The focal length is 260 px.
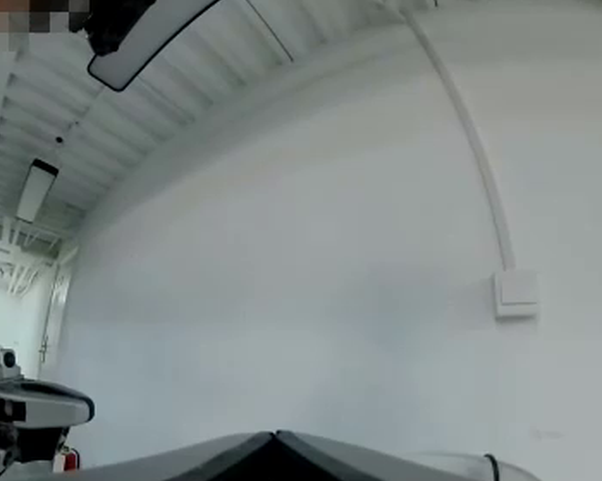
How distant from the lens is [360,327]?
561 millimetres

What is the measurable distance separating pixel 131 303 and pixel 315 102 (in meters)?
1.188

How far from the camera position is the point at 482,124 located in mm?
611

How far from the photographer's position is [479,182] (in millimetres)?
561

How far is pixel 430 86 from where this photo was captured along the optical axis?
2.432 feet

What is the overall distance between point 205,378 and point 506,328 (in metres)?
0.821

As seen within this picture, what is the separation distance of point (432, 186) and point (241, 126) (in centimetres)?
86.1

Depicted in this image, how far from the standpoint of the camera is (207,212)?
1.012 metres

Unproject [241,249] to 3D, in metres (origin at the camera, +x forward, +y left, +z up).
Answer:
(0.838, 0.192, -0.027)

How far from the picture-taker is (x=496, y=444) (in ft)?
1.058

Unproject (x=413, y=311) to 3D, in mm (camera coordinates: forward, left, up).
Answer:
(519, -243, -144)

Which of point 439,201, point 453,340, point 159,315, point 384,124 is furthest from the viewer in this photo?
point 159,315

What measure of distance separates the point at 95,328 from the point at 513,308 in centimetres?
187.6

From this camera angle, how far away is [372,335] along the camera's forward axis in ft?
1.770

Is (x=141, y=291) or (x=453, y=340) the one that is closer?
(x=453, y=340)

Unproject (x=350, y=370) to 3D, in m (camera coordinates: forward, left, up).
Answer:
(0.529, -0.115, -0.287)

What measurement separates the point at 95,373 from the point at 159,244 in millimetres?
868

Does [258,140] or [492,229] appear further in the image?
[258,140]

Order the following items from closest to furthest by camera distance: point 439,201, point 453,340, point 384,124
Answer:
point 453,340
point 439,201
point 384,124

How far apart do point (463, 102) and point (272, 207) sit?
64.2cm

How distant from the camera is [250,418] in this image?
58.7 centimetres

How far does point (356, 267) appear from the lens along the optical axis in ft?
2.056

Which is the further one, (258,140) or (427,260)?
(258,140)
